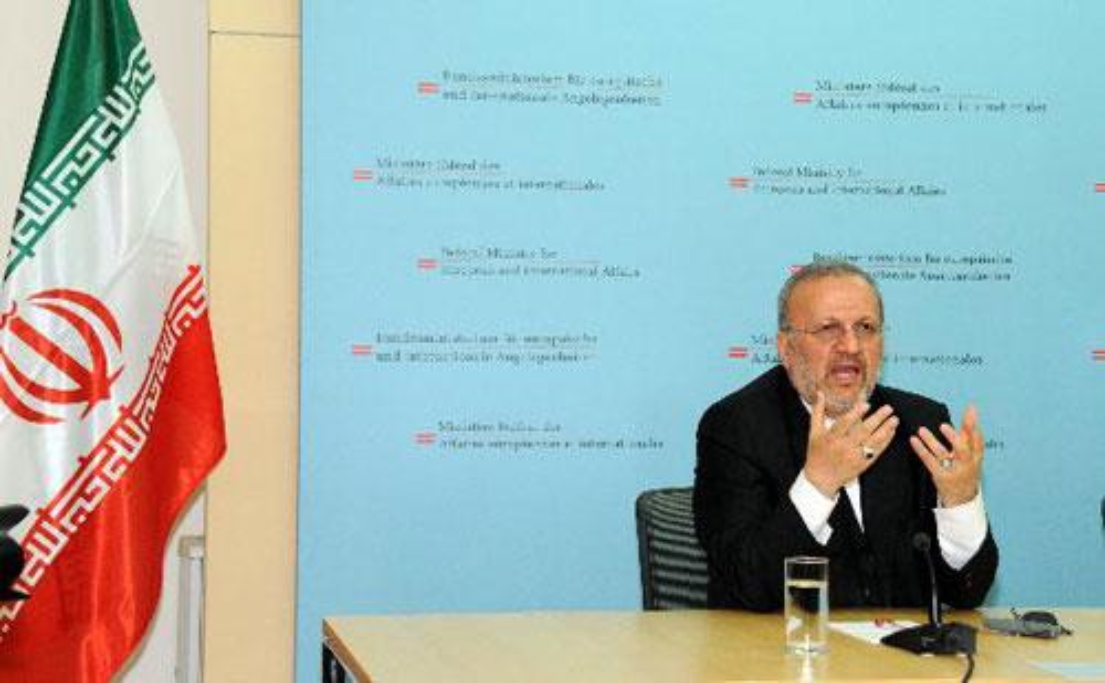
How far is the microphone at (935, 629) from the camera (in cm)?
331.8
